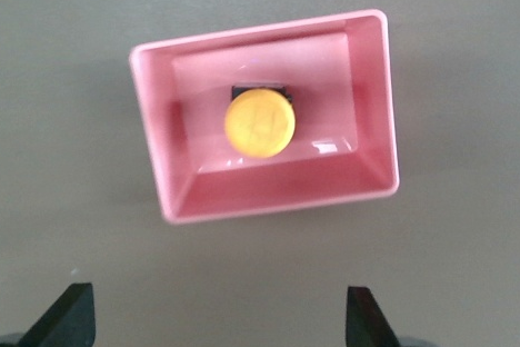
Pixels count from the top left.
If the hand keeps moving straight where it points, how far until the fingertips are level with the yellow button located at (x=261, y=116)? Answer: The along-axis distance from the fingertips to the yellow button located at (x=261, y=116) works out to 3.2 in.
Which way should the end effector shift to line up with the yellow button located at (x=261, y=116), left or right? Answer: The lateral correction needed for the yellow button located at (x=261, y=116) is to the right.
